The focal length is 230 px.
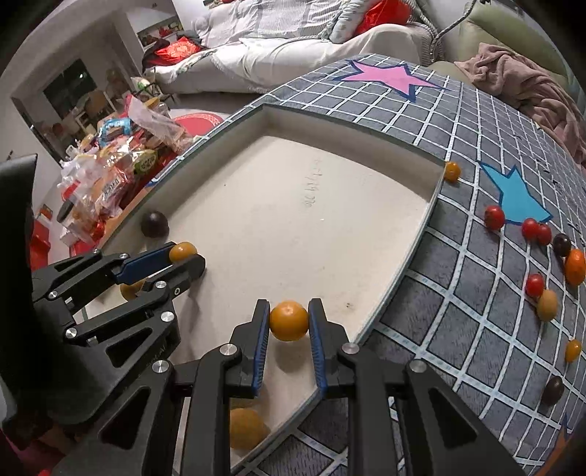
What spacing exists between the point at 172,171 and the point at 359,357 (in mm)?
210

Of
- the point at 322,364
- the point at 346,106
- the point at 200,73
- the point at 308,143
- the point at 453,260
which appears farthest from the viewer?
the point at 200,73

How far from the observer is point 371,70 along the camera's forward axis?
32.1cm

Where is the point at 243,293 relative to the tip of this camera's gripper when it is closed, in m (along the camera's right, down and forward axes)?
(-0.031, -0.007, 0.022)

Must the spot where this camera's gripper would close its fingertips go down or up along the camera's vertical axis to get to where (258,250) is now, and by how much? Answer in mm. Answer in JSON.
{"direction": "up", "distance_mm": 36}

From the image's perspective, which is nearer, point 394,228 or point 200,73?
point 394,228

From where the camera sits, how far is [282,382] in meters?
0.12

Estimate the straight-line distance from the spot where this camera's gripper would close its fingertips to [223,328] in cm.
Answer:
4.8

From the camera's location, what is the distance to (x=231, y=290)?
15.3cm

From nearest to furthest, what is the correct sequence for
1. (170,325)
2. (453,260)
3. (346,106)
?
1. (170,325)
2. (453,260)
3. (346,106)

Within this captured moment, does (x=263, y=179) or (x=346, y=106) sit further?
(x=346, y=106)

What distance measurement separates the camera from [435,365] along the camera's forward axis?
106 mm

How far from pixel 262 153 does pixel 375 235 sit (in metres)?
0.14

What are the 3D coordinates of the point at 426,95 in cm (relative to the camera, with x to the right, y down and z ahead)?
(23.0, -25.7, 25.4)

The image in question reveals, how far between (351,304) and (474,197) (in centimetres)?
16.0

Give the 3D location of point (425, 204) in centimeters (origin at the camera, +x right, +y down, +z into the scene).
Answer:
(11.4, -3.8, 15.9)

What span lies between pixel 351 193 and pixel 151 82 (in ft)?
8.45

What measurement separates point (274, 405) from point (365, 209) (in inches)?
5.96

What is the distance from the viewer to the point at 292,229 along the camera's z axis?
0.550 ft

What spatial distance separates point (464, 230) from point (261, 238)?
0.548 ft

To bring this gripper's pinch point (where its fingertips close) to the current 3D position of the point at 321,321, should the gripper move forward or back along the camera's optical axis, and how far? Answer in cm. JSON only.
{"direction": "back", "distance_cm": 3.3}

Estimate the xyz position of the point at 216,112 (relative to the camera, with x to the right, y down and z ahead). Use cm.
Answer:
(-55.8, -108.1, 146.1)

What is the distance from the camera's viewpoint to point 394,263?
0.14 metres

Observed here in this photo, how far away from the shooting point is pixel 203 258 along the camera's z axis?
0.16 m

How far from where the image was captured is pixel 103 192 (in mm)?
433

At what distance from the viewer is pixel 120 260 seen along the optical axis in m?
0.12

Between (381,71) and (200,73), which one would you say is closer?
(381,71)
